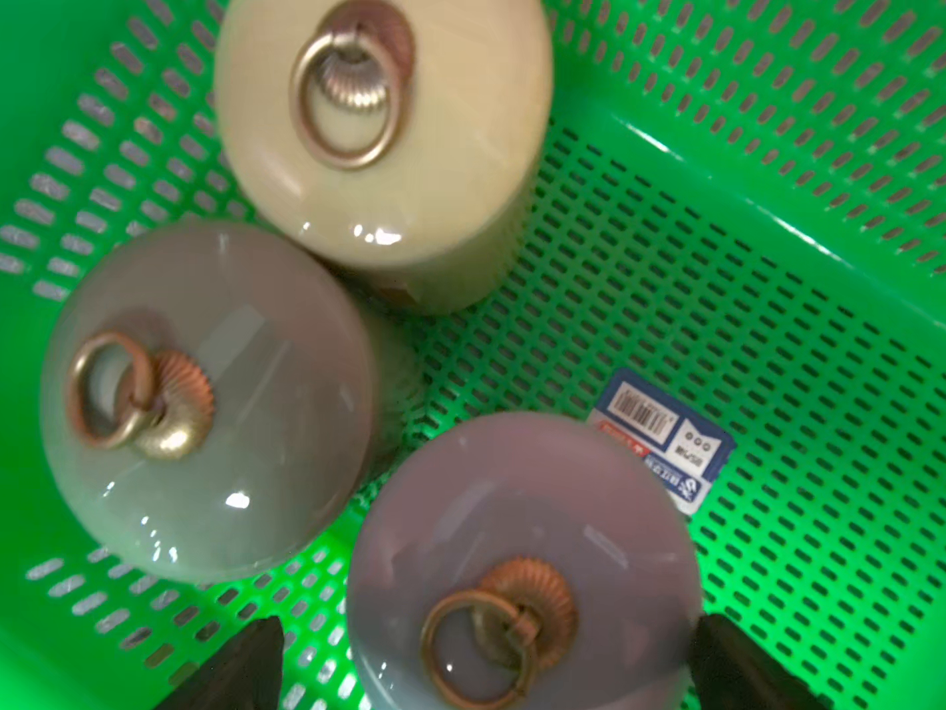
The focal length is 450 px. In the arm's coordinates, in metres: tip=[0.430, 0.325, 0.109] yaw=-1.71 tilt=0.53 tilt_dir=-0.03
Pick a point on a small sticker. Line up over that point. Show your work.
Small sticker: at (680, 443)
Going straight down, the gripper lands at: (481, 648)
Gap right in the image ~ 0.075 m
Gap up in the image ~ 0.037 m
Image right, in the arm's axes = (cos(yaw), sin(yaw)) = (cos(-1.71), sin(-1.71)) = (-0.139, -0.990)
Image up, in the arm's axes = (-sin(yaw), cos(yaw)) = (0.990, -0.139)
Move = gap right * image right + gap up * image up = 0.075 * (-0.139, -0.990) + 0.037 * (0.990, -0.139) = (0.026, -0.079) m
Target = tip + move = (0.430, 0.325) + (0.026, -0.079) = (0.456, 0.246) m
Distance to move = sqrt(0.026**2 + (-0.079)**2) = 0.083 m
Already lined up (within 0.02 m)? 0.083 >= 0.02, so no
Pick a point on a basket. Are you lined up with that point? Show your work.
Basket: at (826, 233)
Going straight down, the gripper lands at: (481, 648)
Gap right in the image ~ 0.129 m
Gap up in the image ~ 0.113 m
Image right, in the arm's axes = (cos(yaw), sin(yaw)) = (cos(-1.71), sin(-1.71)) = (-0.139, -0.990)
Image up, in the arm's axes = (-sin(yaw), cos(yaw)) = (0.990, -0.139)
Move = gap right * image right + gap up * image up = 0.129 * (-0.139, -0.990) + 0.113 * (0.990, -0.139) = (0.094, -0.143) m
Target = tip + move = (0.430, 0.325) + (0.094, -0.143) = (0.524, 0.182) m
Distance to move = sqrt(0.094**2 + (-0.143)**2) = 0.171 m
Lined up (within 0.02 m)? 0.171 >= 0.02, so no
